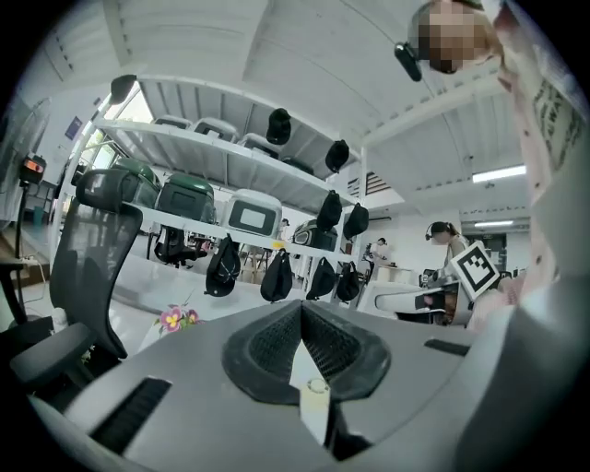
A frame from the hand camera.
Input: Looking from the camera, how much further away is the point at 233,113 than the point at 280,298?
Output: Around 16.4 centimeters, I think.
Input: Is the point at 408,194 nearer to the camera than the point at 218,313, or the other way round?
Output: Looks like the point at 218,313.
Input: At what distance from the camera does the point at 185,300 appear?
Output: I'd say 53.9 centimeters.
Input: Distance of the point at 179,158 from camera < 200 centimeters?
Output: yep
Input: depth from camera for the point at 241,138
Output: The point at 241,138 sits about 74.2 centimeters away.
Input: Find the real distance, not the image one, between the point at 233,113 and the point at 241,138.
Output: Estimated: 29.8 centimeters.
